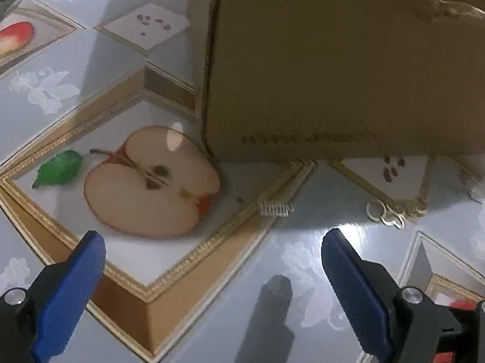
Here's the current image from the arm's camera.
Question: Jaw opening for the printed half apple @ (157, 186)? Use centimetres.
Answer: 6.3cm.

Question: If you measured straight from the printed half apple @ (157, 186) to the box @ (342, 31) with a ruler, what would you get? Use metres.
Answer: 0.109m.

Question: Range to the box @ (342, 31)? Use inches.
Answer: 3.7in.

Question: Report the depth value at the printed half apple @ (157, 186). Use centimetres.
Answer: 15.0cm.

